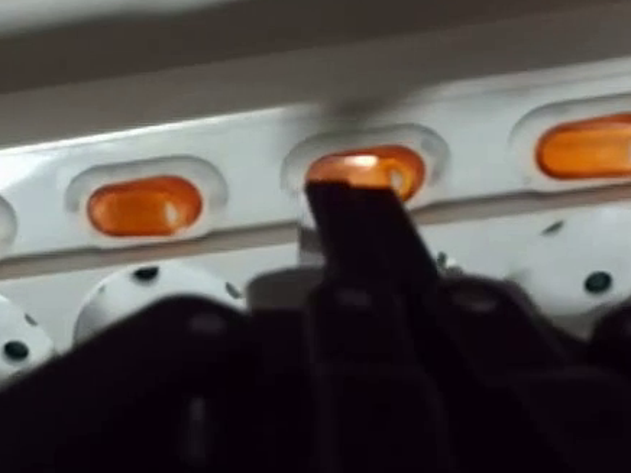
The actual distance between the long white plastic power strip @ <253, 190> and the spot at pixel <482, 209> is close to 0.043 m.
The estimated depth of the long white plastic power strip @ <253, 190> from the camera is 0.203 m.
As far as I can tell, the spot at pixel <39, 336> is 0.229 m from the camera.
From the lens, the spot at pixel <212, 236> is about 0.208 m away.
The range from the camera to the spot at pixel <472, 49> is 0.209 m.
The picture puts the spot at pixel <442, 103> at a depth of 0.196 m.
